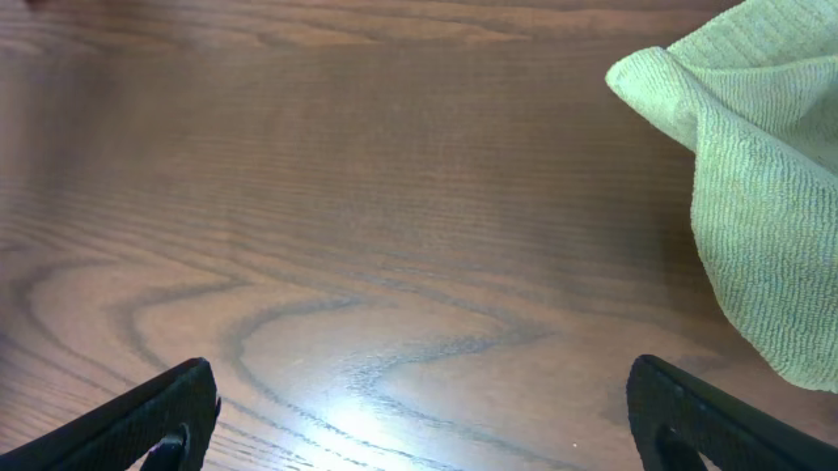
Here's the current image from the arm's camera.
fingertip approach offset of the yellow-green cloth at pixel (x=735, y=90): 161 millimeters
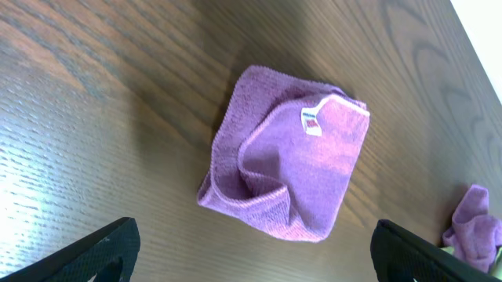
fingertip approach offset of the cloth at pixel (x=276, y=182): 92 millimeters
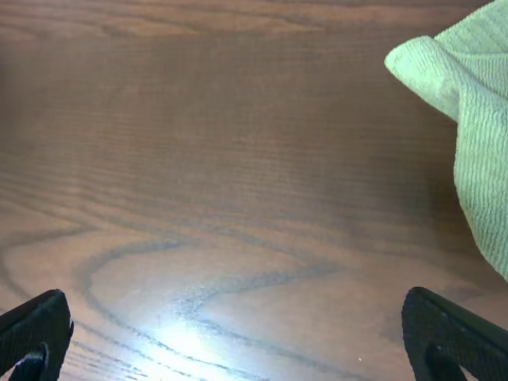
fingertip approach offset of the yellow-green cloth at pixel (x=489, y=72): 159 millimeters
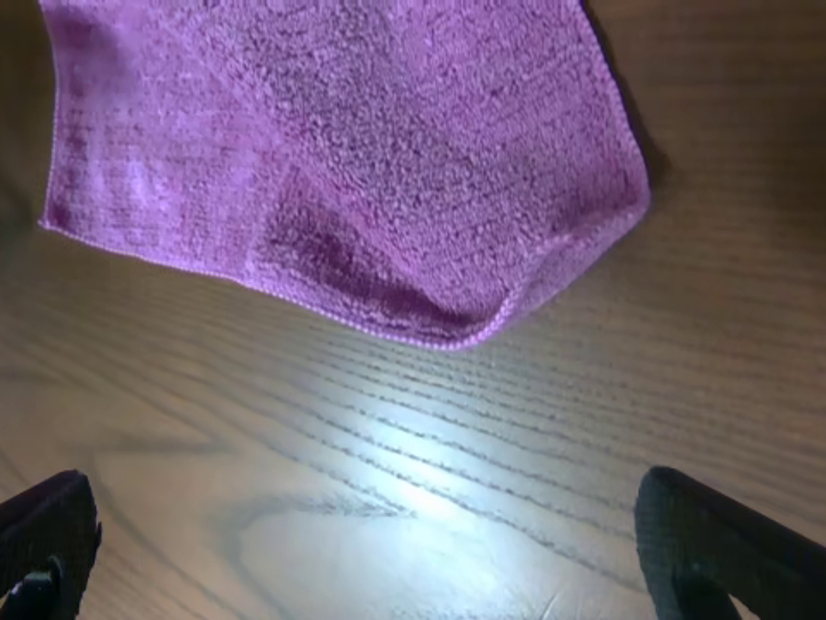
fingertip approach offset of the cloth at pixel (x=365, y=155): 121 millimeters
